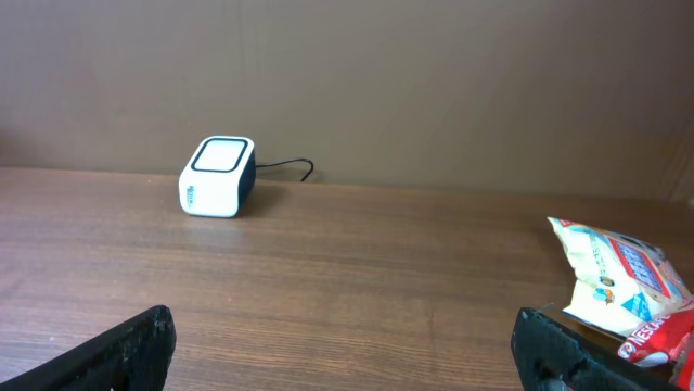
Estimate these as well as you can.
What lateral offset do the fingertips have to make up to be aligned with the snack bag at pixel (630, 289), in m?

Right: 0.272 meters

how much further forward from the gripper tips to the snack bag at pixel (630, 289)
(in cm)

19.4 centimeters

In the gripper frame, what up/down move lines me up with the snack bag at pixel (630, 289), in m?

Down: 0.148 meters

